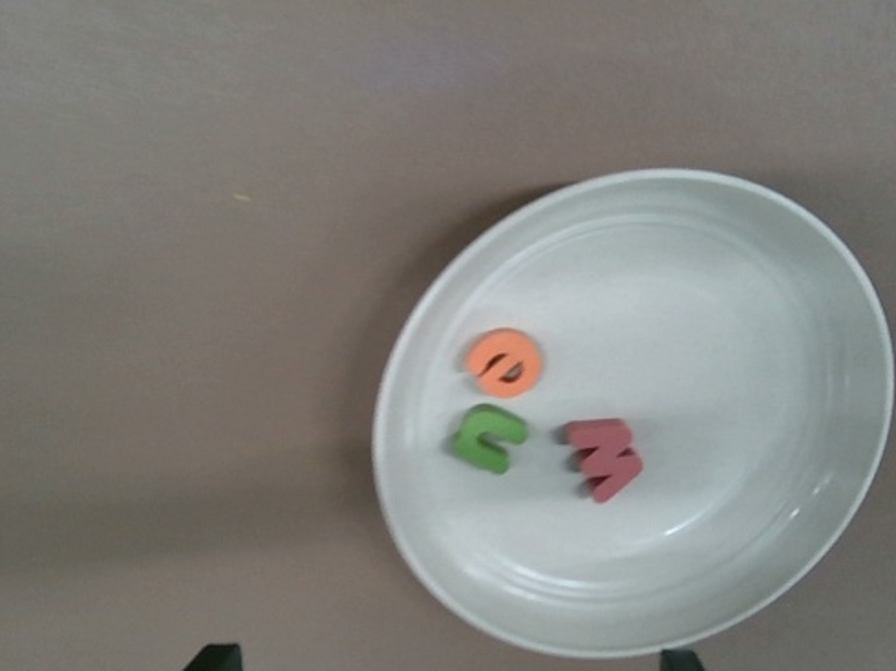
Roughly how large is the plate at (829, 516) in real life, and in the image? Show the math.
Real span ≈ 19.7 cm
Edges: (443, 604), (822, 225)
Apparent span = √((822 - 443)² + (604 - 225)²) = 536 px
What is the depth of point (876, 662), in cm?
35.4
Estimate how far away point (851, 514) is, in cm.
28.8
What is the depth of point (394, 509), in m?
0.263
